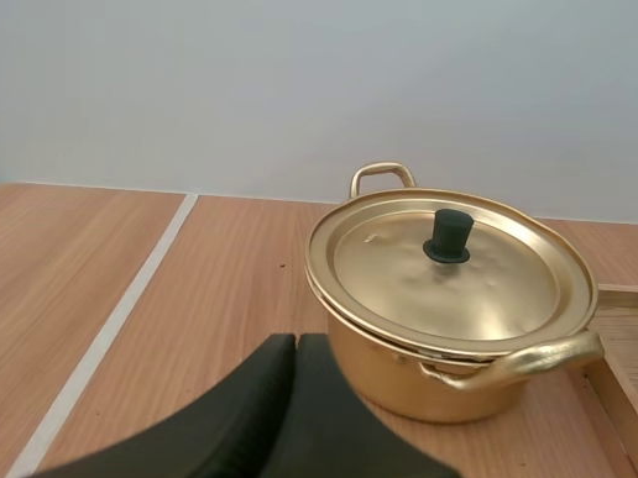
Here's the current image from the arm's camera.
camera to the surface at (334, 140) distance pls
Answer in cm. Looks like 46.3 cm.
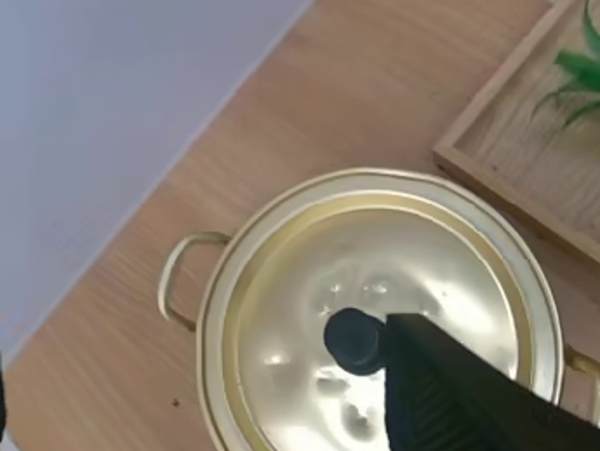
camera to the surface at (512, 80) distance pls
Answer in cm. Looks like 38.8 cm.
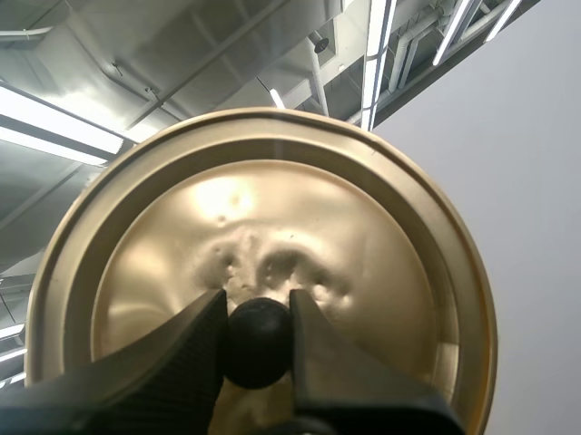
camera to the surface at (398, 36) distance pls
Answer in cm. Looks like 285.2 cm.
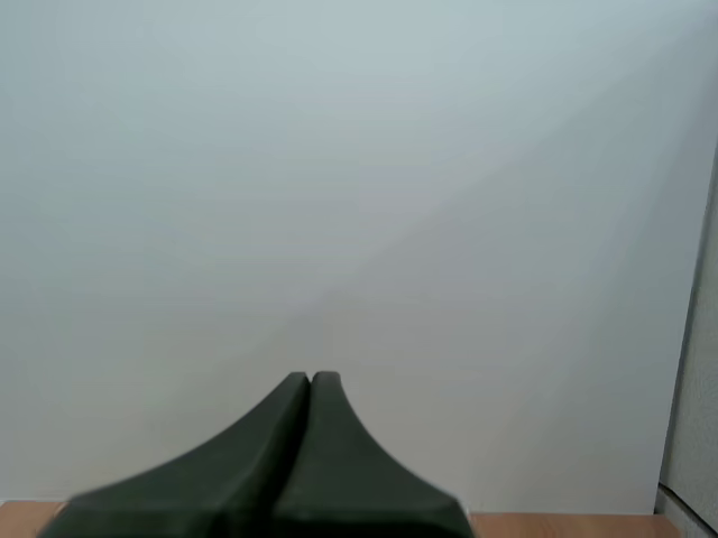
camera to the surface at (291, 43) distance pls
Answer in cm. Looks like 46.1 cm.
